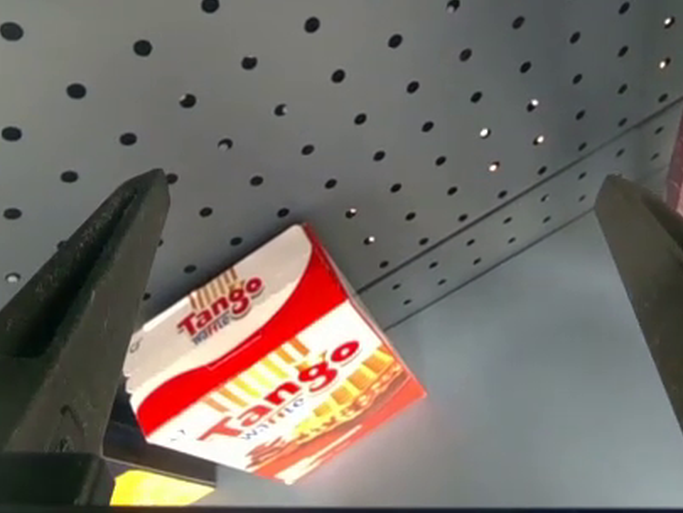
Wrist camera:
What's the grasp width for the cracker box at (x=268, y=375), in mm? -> The width across the cracker box at (x=268, y=375) works out to 101mm.
